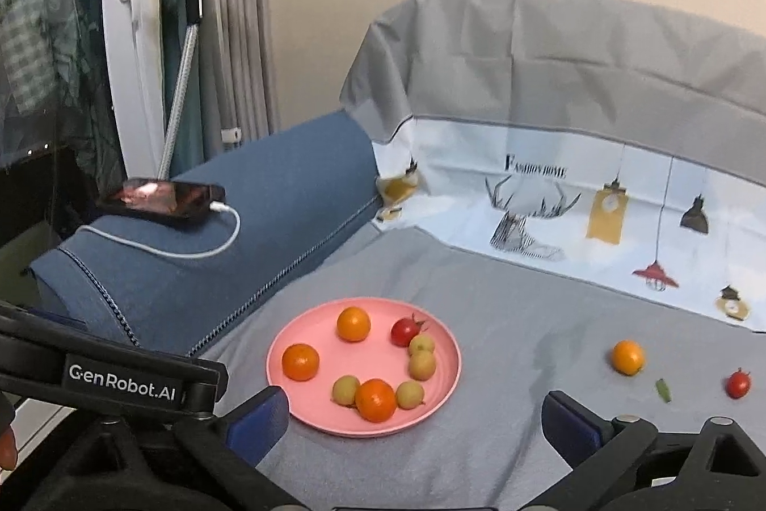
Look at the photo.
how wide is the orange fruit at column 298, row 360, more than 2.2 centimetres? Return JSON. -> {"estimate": true}
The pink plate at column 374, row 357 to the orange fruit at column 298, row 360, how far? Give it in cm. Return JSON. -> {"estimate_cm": 8.6}
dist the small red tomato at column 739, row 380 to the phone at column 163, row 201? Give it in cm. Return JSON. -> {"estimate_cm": 70.1}
